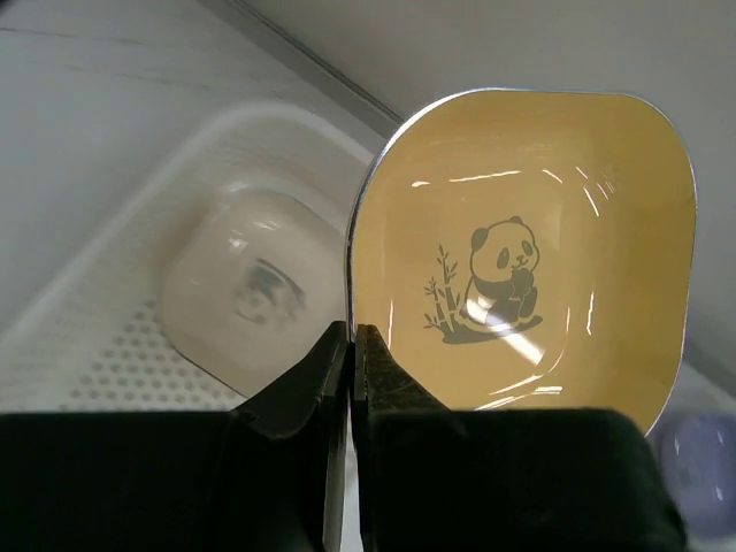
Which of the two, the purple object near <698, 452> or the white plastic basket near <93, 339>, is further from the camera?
The purple object is the more distant one.
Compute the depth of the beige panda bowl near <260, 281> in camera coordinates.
Close to 37.6 cm.
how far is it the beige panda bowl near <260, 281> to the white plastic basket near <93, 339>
Best guess: 13.2 cm.
